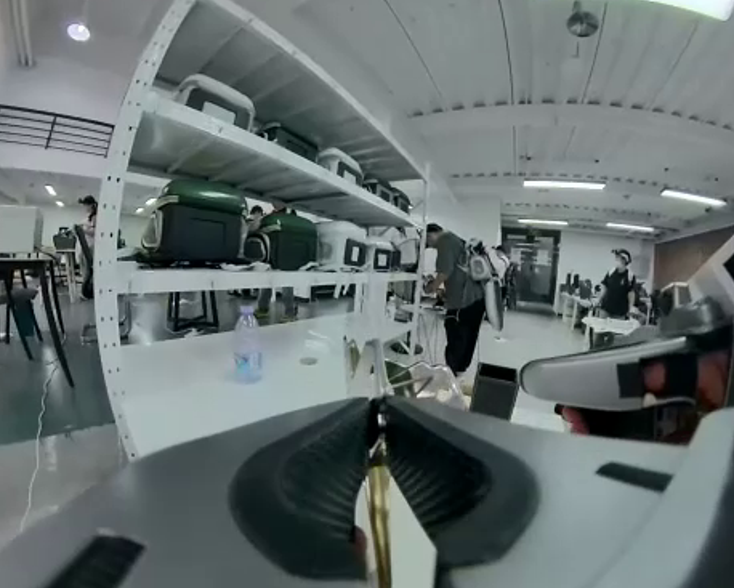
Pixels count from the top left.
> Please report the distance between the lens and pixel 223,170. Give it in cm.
87.4 centimetres
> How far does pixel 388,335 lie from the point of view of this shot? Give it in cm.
166.8 centimetres
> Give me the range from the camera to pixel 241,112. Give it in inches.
26.4 inches
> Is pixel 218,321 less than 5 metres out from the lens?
yes
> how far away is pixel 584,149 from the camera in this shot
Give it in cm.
229.3 centimetres
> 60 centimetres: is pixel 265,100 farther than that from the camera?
yes
